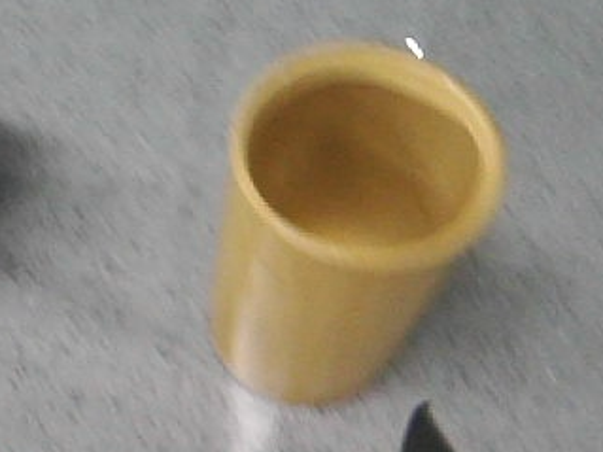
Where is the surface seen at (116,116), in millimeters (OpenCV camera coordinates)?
(-88, -52, 438)

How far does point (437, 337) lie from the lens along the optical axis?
401mm

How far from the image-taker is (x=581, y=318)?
1.360 feet

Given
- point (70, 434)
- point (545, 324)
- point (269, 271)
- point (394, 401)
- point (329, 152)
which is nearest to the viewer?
point (269, 271)

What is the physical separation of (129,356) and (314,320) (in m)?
0.114

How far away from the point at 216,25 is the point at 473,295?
18.6cm

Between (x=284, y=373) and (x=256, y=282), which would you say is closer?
(x=256, y=282)

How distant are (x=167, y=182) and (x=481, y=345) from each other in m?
0.154

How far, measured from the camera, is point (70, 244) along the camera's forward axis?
0.400 metres

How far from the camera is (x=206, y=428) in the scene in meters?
0.367

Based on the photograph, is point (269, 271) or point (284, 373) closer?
point (269, 271)

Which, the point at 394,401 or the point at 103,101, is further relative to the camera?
the point at 103,101

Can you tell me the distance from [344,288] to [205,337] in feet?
0.417

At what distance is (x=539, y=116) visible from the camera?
0.468m

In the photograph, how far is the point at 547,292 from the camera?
419 mm

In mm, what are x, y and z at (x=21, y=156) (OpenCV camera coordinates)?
(-129, -33, 420)

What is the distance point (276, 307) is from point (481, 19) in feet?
0.849

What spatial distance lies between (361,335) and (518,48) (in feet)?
0.769

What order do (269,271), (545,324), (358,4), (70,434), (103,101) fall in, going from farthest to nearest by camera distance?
(358,4) > (103,101) > (545,324) > (70,434) > (269,271)

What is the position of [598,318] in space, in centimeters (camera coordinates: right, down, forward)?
(12.5, 4.0, 41.6)

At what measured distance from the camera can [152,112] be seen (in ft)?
1.448

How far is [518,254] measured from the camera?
427 millimetres

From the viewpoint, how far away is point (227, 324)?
13.33 inches
